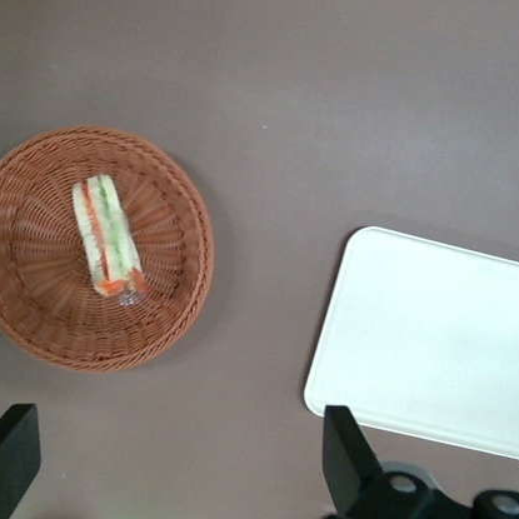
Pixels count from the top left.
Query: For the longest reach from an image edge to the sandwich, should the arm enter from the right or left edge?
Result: Right.
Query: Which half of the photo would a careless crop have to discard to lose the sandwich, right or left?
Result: Left.
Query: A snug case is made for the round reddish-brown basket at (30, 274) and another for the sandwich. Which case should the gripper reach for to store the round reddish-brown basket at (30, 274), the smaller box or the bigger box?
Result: The bigger box.
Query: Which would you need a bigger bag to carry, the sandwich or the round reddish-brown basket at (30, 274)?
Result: The round reddish-brown basket.
